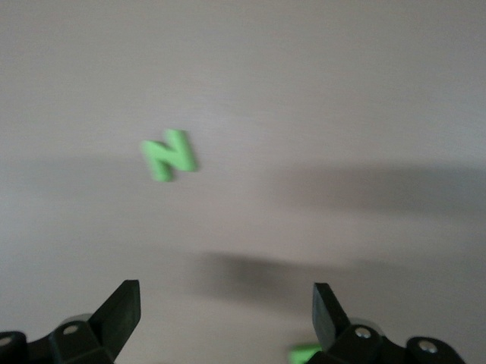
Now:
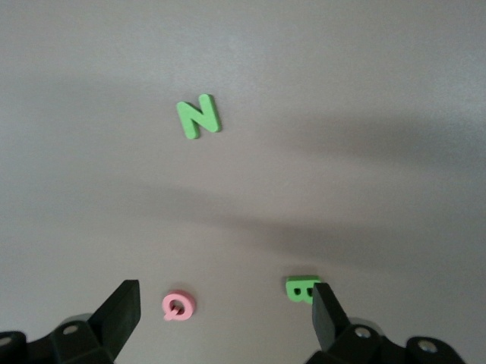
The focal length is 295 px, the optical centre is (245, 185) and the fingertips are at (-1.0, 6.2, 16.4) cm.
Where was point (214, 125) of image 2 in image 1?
[187, 164]
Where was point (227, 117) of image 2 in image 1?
[201, 154]
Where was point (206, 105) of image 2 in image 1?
[176, 142]
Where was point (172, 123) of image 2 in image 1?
[137, 166]
